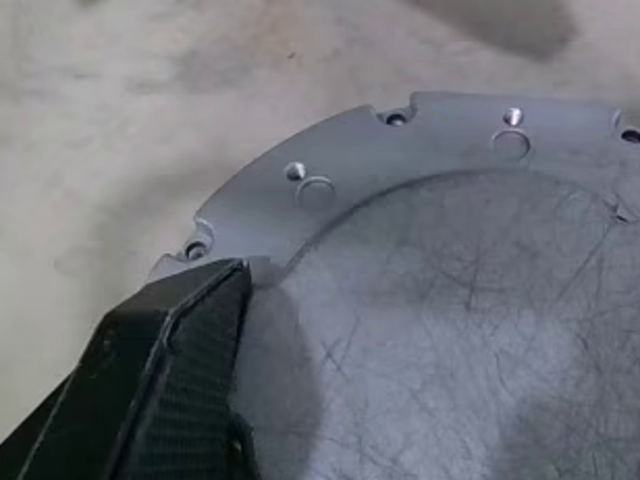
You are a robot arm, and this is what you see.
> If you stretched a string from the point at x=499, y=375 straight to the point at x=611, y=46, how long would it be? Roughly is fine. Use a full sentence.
The distance separating the point at x=499, y=375 and the point at x=611, y=46 is roughly 9 cm.
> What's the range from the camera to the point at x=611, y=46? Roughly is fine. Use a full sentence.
The camera's distance to the point at x=611, y=46 comes out to 15 cm.
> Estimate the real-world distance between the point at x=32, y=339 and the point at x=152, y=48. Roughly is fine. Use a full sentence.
Going straight from the point at x=32, y=339 to the point at x=152, y=48 covers 6 cm.
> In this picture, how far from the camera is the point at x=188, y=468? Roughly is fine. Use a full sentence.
In this image, the depth of the point at x=188, y=468 is roughly 8 cm.
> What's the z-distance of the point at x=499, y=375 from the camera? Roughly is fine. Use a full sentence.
From the lens, the point at x=499, y=375 is about 9 cm away.
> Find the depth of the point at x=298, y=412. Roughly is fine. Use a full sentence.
The point at x=298, y=412 appears at a camera distance of 9 cm.
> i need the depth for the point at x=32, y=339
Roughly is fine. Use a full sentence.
From the lens, the point at x=32, y=339 is about 14 cm away.
